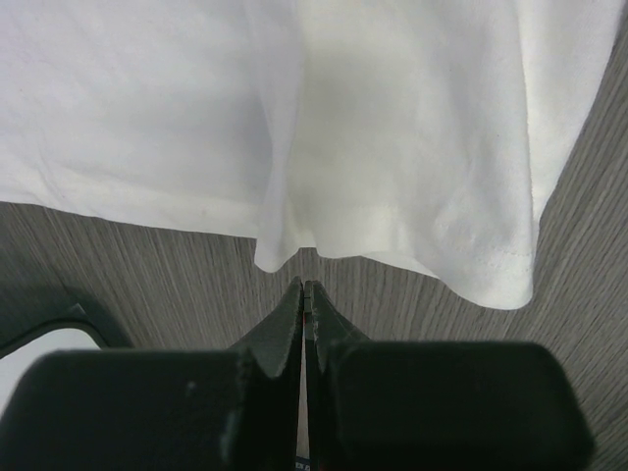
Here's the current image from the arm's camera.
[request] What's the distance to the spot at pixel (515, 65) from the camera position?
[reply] About 11.2 cm from the camera.
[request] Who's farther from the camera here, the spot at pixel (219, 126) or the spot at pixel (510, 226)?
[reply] The spot at pixel (219, 126) is deeper.
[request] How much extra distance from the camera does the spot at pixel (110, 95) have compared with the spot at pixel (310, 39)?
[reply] My estimate is 3.3 cm.
